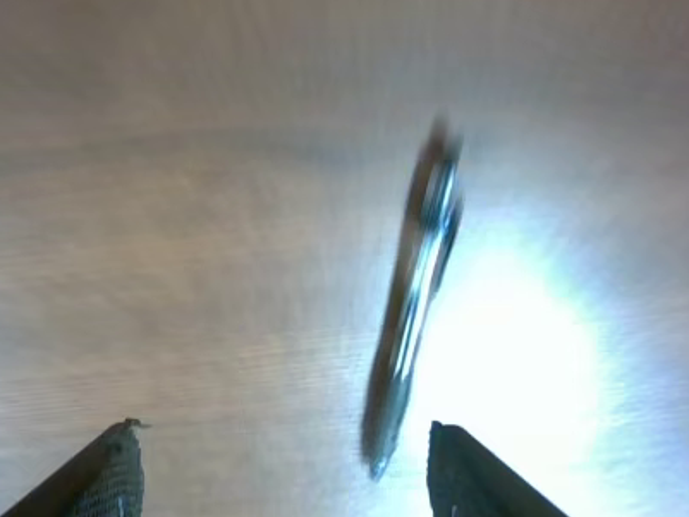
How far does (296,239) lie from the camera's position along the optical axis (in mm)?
201

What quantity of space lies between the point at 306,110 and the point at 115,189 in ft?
0.23

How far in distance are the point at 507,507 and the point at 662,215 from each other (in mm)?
190

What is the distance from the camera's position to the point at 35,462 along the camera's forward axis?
219mm

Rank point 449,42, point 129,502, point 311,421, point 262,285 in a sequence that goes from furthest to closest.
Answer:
point 311,421, point 262,285, point 449,42, point 129,502

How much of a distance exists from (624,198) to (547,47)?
0.07 metres

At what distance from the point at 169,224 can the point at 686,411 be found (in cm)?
23.8

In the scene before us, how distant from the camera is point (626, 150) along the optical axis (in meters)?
0.21

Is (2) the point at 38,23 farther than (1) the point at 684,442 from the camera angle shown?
No

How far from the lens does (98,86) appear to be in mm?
170

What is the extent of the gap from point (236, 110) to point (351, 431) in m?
0.14

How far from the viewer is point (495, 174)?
20.5 cm

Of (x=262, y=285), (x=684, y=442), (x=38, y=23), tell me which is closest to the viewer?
(x=38, y=23)

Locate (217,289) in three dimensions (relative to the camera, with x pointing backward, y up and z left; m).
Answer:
(-0.204, -0.011, 0.047)

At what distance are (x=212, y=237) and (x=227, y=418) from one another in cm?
7.9

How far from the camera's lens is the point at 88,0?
161mm

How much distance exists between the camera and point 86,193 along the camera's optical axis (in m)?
0.18

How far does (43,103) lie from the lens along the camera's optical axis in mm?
169

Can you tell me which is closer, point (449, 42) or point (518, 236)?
point (449, 42)

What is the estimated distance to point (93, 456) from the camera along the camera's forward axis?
2.95 inches

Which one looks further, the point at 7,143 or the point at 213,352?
the point at 213,352

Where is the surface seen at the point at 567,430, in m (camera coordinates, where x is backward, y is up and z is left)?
(-0.256, -0.075, -0.097)

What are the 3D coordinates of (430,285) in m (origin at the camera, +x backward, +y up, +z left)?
(-0.215, -0.010, -0.032)
